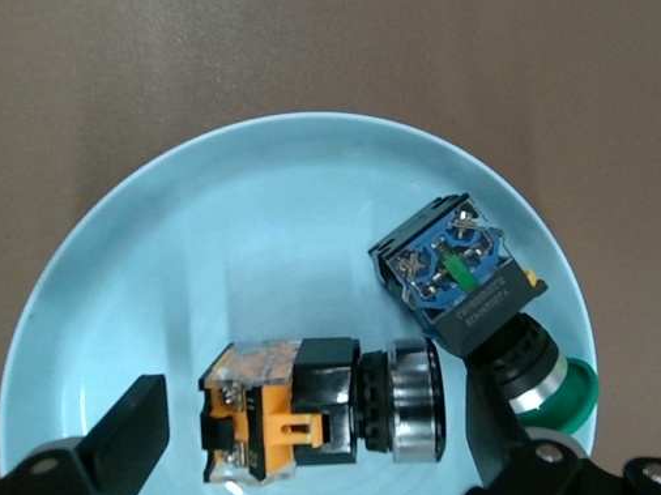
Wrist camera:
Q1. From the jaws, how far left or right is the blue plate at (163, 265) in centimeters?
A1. left 5.0 cm

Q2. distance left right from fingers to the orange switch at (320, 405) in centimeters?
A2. right 0.2 cm

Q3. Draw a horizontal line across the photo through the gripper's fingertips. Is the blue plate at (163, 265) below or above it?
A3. above

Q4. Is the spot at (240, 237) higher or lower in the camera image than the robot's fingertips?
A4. higher

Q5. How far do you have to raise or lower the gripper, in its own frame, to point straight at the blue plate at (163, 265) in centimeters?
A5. up 3.9 cm

